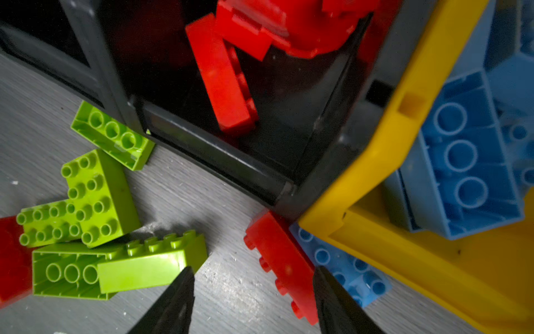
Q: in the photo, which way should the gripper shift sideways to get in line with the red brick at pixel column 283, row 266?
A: right
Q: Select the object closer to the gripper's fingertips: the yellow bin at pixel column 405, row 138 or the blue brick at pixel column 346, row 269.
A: blue brick
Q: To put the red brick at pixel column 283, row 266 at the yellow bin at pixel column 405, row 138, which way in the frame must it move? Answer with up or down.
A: up
